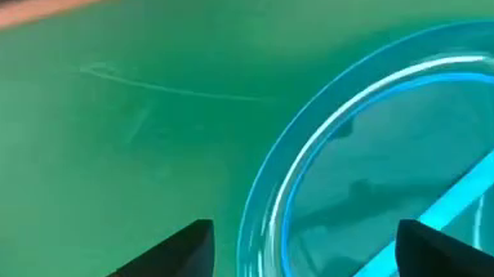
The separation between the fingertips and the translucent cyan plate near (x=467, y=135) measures 3.2 inches.
